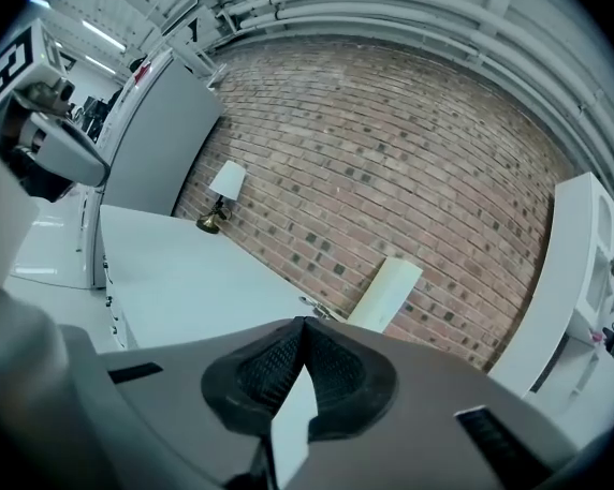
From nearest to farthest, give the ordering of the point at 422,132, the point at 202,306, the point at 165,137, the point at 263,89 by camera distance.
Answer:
the point at 202,306 < the point at 422,132 < the point at 165,137 < the point at 263,89

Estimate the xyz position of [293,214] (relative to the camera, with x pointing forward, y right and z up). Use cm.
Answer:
(75.9, -6.4, 14.3)

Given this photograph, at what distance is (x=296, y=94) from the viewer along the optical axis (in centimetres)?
77.0

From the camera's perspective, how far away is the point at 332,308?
0.70m

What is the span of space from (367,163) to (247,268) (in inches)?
27.97

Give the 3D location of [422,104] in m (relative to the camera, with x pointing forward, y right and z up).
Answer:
(0.577, 0.619, 0.737)

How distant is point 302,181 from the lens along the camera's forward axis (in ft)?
2.46

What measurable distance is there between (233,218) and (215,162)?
0.45 m

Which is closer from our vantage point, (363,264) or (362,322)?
(362,322)

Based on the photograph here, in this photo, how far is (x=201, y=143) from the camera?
0.87 metres

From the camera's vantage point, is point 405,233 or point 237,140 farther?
point 237,140

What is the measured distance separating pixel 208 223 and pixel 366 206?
79.6 cm

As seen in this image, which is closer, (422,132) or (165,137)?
(422,132)

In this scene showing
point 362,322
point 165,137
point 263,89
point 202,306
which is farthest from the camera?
point 263,89

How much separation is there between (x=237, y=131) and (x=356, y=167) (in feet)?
2.69

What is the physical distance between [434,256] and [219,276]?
836 millimetres

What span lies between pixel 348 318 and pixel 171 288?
642mm

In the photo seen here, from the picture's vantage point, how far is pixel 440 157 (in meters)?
0.57

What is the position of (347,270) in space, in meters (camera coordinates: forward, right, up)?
(0.688, 0.174, -0.112)

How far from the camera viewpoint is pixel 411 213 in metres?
0.61

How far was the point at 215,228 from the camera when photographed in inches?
31.90

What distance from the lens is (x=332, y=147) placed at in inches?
27.97

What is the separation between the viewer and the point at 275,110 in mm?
806
